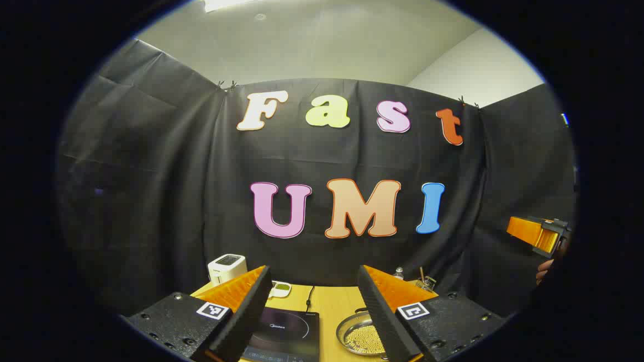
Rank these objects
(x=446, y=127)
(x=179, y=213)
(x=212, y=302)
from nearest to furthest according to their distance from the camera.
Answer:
(x=212, y=302) → (x=179, y=213) → (x=446, y=127)

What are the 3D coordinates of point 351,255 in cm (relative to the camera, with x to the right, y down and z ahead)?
(13.8, 38.6, 73.2)

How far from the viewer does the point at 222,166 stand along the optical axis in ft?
2.623

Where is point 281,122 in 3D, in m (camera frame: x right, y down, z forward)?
(-0.201, -0.335, 0.829)

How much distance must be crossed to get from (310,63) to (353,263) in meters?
1.586

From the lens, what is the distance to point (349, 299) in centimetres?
59.8

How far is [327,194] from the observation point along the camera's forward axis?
0.766 meters

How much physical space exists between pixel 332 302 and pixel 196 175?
3.143 ft

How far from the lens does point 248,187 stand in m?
0.780

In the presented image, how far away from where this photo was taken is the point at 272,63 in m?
1.098

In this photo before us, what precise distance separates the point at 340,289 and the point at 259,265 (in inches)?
16.24

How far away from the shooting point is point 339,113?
2.705 ft

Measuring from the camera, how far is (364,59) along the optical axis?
1.103 meters

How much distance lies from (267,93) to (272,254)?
38.42 inches

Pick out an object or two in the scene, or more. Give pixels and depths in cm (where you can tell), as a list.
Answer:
- wooden table (337, 312): 50.0 cm
- black induction cooktop (285, 337)
- white appliance (227, 267): 55.6 cm
- steel pot (360, 335)

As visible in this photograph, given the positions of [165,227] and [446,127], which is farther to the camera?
[446,127]

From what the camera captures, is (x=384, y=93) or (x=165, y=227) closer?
(x=165, y=227)

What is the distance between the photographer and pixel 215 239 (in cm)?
73.4
